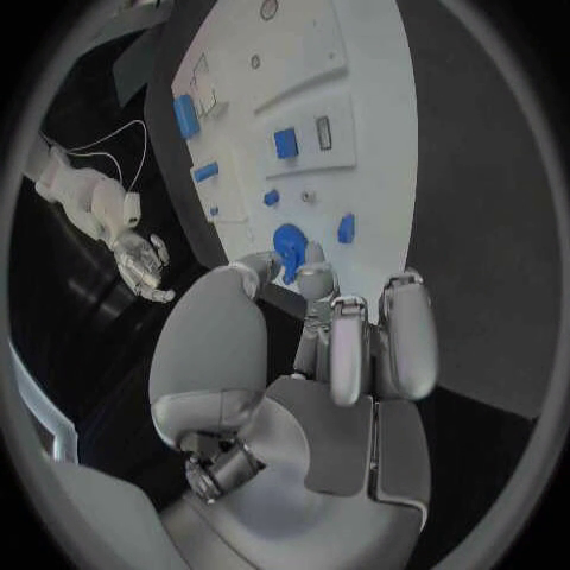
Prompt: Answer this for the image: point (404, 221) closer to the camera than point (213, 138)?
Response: Yes

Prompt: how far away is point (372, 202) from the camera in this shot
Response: 13.2 cm

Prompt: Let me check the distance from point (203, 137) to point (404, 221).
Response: 31.2 cm

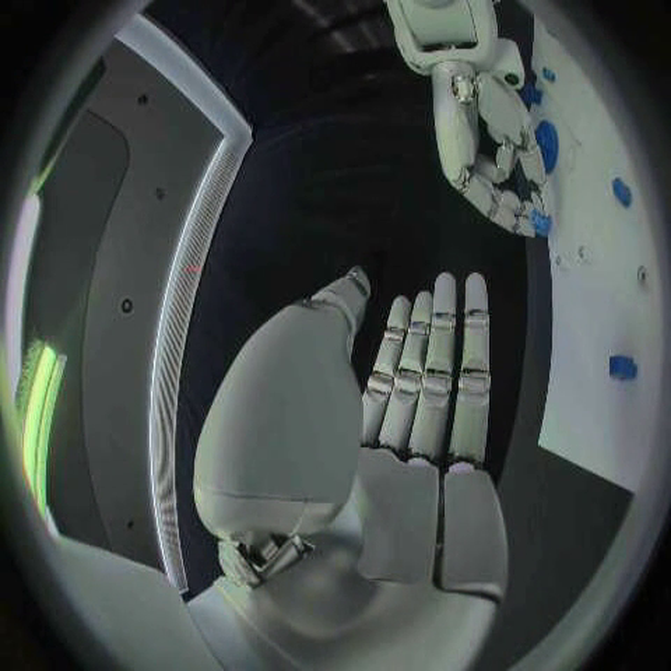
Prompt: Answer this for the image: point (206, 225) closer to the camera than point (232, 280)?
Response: No

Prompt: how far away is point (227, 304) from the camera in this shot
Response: 83.6 cm

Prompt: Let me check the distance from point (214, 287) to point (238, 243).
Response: 23.9 cm

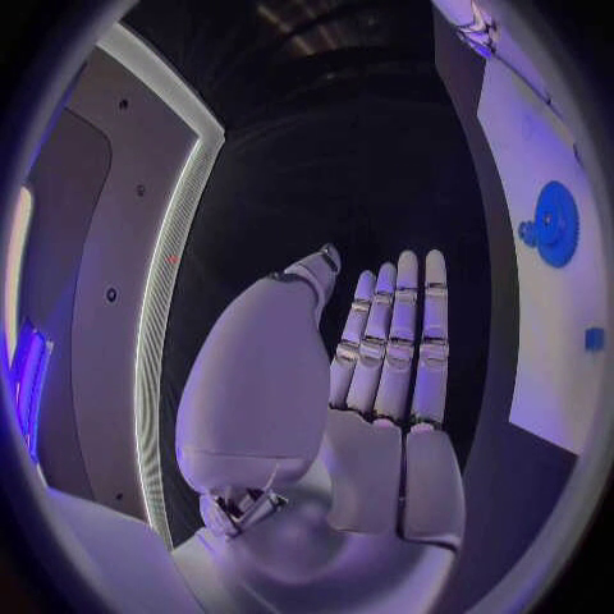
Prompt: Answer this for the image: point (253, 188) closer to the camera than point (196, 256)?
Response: Yes

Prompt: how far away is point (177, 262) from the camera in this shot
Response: 103.2 cm

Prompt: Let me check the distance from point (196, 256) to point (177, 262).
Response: 27.5 cm

